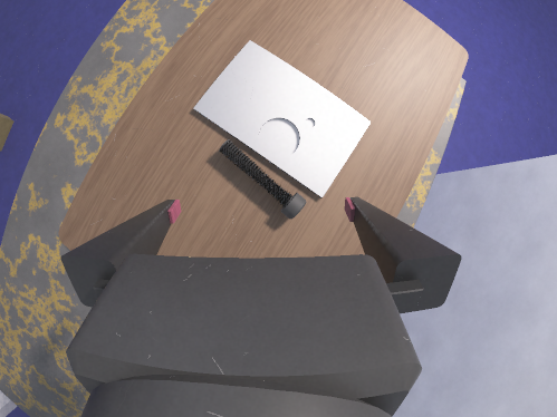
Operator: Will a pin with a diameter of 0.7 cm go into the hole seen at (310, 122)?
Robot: yes
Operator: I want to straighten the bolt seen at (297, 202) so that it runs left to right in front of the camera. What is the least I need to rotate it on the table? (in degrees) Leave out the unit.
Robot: 41
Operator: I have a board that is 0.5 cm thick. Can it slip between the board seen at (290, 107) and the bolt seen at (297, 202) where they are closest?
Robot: yes
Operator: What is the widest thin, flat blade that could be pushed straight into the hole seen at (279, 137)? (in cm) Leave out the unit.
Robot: 5.4
